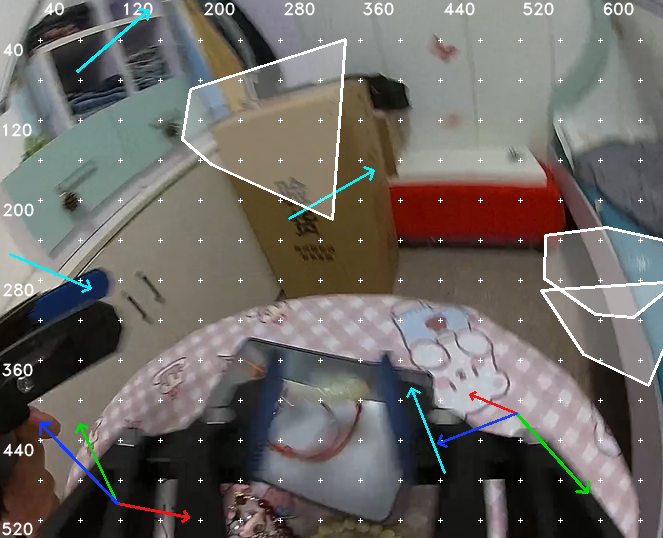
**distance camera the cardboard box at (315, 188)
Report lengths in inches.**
35.7 inches.

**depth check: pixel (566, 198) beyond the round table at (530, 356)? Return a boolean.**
True

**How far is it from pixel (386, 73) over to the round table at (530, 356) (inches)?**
53.9 inches.

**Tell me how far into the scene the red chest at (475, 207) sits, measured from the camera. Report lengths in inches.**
44.7 inches.

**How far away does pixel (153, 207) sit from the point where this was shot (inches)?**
28.6 inches.

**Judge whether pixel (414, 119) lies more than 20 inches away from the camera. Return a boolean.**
True

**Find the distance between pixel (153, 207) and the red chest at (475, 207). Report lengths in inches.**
44.8 inches.

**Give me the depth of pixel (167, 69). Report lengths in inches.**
32.6 inches.

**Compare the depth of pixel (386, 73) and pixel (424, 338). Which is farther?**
Pixel (386, 73).

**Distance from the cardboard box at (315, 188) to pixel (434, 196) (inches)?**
20.8 inches.

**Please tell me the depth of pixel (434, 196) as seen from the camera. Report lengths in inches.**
45.8 inches.

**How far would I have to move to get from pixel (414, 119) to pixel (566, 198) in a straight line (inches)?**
30.5 inches.

